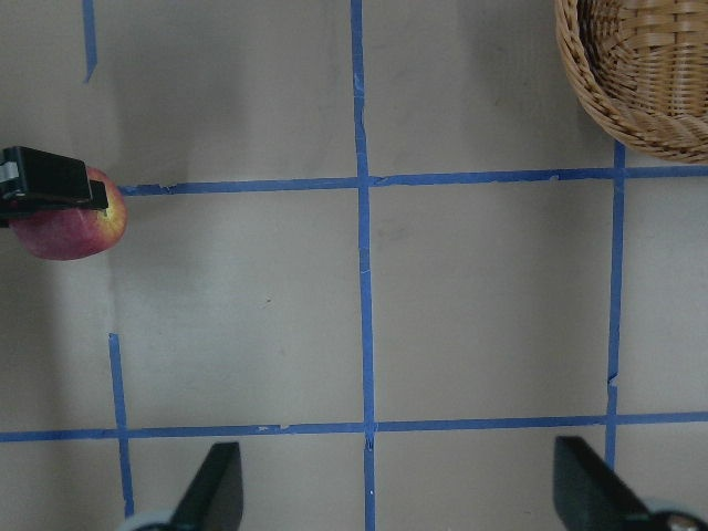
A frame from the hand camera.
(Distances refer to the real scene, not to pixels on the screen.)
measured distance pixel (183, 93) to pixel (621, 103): 39.1 centimeters.
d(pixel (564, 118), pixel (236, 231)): 31.9 centimeters.
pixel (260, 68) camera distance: 46.5 centimeters.
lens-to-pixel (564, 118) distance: 46.7 centimeters.
